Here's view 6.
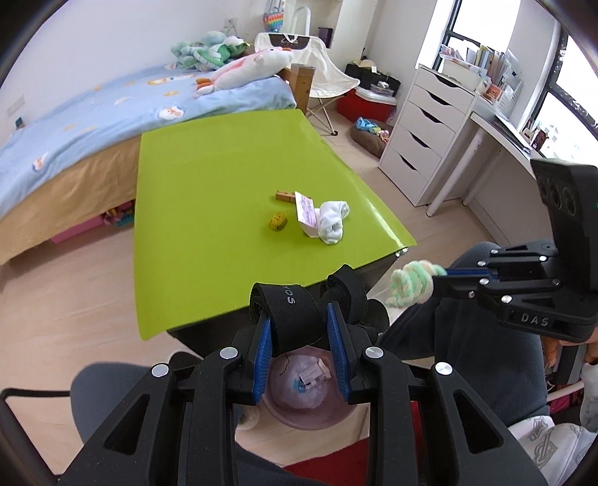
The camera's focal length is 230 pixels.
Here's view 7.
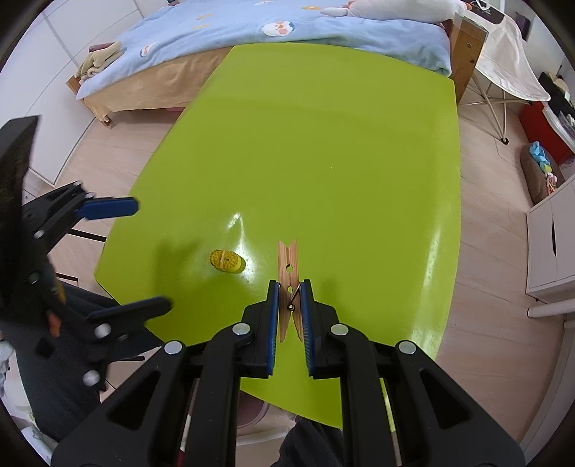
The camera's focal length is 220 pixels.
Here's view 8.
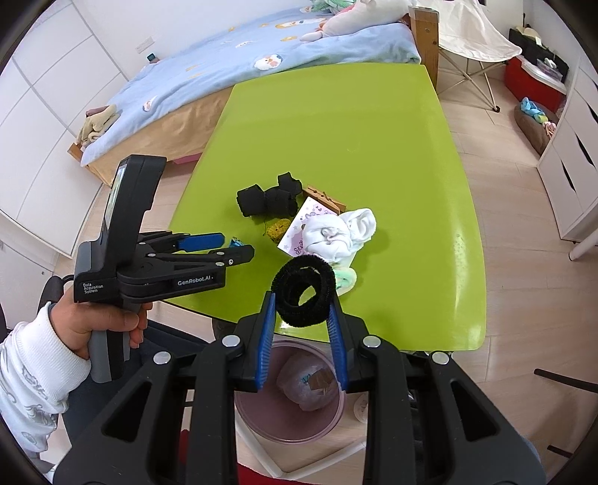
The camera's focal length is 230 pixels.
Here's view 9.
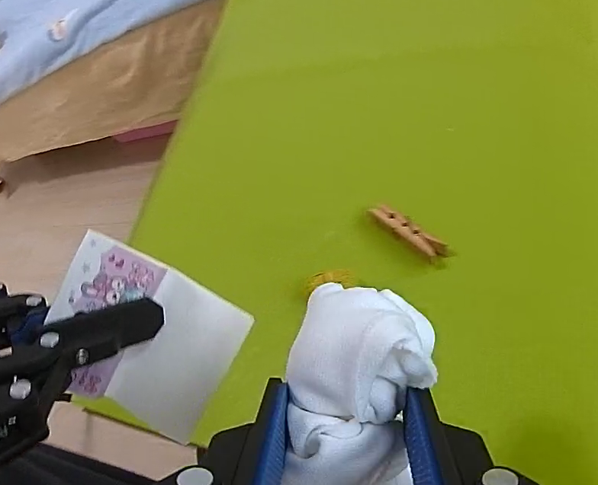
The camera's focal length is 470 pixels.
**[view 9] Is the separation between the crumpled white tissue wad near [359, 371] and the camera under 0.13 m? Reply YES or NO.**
YES.

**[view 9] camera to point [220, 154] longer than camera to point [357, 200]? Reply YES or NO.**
YES.

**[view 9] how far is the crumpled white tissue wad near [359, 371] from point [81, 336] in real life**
0.103 m.

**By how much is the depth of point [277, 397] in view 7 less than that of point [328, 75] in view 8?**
0.251 m.

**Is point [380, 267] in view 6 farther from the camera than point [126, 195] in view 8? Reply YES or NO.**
YES.

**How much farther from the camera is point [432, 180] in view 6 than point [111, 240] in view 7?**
0.701 m.

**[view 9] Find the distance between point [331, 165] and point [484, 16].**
0.219 m.

